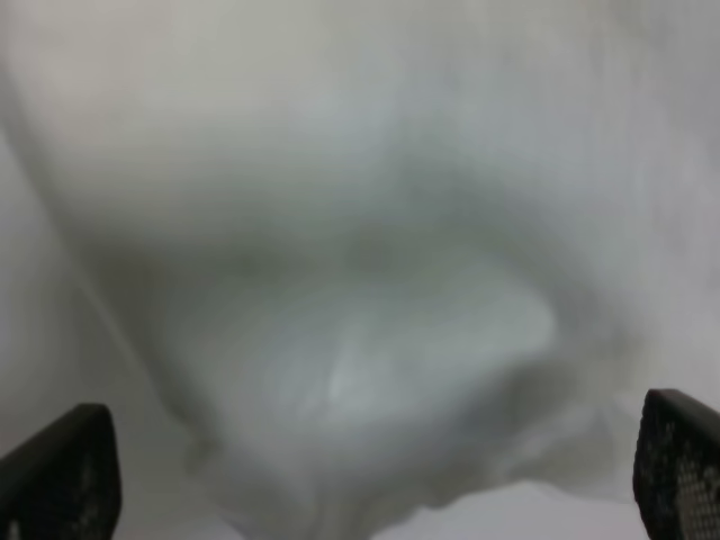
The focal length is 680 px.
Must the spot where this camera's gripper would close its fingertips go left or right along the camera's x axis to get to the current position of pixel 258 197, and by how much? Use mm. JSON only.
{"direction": "left", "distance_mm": 27}

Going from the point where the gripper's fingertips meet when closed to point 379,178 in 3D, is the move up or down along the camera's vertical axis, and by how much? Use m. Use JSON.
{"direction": "up", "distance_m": 0.052}

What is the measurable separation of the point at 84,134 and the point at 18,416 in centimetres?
8.2

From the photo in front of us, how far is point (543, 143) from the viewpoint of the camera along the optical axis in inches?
6.61

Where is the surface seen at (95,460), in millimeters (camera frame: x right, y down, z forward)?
(-43, 31, 111)

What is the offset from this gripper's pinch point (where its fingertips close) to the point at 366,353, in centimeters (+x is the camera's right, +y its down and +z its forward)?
(-0.1, -0.7, 6.9)

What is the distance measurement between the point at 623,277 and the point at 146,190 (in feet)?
0.430

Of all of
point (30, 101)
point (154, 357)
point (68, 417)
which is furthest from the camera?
point (154, 357)

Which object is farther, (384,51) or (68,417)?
(384,51)

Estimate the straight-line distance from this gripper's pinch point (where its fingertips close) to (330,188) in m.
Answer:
0.067

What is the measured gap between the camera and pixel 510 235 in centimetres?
18.1

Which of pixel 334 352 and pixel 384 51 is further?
pixel 334 352

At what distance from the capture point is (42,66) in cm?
13.7

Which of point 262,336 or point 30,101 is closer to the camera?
point 30,101

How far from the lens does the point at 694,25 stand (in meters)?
0.158

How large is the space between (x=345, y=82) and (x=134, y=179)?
0.052 meters

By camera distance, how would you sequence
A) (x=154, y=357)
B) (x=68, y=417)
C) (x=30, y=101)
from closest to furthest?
(x=68, y=417) < (x=30, y=101) < (x=154, y=357)

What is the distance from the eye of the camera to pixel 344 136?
157 millimetres

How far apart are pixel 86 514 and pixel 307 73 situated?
9.5cm

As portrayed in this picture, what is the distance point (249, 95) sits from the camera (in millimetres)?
148

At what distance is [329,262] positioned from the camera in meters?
0.174

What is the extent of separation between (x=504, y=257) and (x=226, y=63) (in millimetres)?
87

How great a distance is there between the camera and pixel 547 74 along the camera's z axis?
0.158 metres

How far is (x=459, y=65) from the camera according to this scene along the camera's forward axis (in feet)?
0.502

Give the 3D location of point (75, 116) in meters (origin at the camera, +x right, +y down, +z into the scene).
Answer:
(-0.059, -0.032, 0.143)

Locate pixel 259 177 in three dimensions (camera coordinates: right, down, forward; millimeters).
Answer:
(-24, -22, 158)

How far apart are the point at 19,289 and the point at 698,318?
189 millimetres
